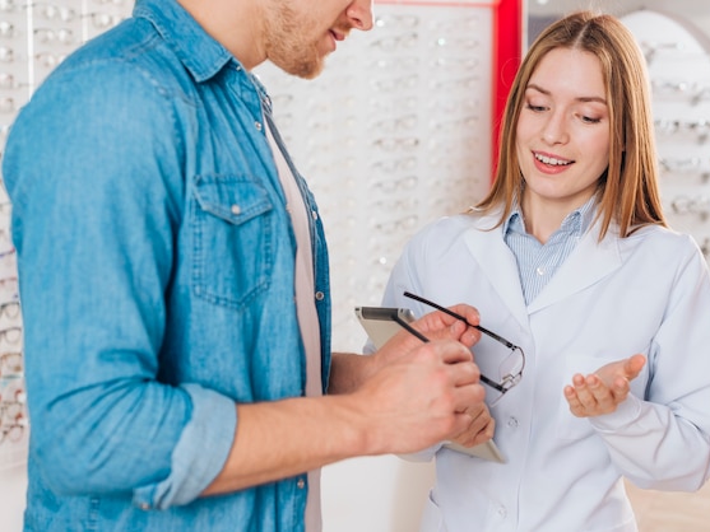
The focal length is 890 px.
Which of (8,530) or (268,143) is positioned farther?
(8,530)

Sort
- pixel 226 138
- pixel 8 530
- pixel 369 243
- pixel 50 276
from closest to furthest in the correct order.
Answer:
pixel 50 276 < pixel 226 138 < pixel 8 530 < pixel 369 243

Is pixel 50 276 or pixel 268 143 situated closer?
pixel 50 276

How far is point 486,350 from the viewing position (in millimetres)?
1580

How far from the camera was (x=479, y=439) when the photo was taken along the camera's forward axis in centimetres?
145

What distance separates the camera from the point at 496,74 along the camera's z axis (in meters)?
3.17

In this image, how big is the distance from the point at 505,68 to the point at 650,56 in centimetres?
133

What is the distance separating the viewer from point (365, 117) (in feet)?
9.58

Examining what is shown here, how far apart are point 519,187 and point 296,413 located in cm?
97

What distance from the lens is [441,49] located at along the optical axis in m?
3.04

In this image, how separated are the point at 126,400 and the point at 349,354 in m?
0.60

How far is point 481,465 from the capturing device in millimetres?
1548

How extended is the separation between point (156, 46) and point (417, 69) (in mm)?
2116

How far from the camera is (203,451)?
845 millimetres

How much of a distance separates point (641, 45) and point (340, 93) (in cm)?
190

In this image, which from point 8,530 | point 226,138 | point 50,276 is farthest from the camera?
point 8,530

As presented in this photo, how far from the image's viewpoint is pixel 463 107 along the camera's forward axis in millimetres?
3096

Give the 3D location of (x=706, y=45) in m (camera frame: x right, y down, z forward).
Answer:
(1.65, -1.04, 4.13)

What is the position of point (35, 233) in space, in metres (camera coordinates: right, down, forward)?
(-0.31, -0.03, 0.85)

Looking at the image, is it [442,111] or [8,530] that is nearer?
[8,530]

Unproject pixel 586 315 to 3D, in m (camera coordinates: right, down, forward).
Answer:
(0.40, 0.08, 1.53)

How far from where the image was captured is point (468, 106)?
3.11m

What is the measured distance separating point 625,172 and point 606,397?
540 mm
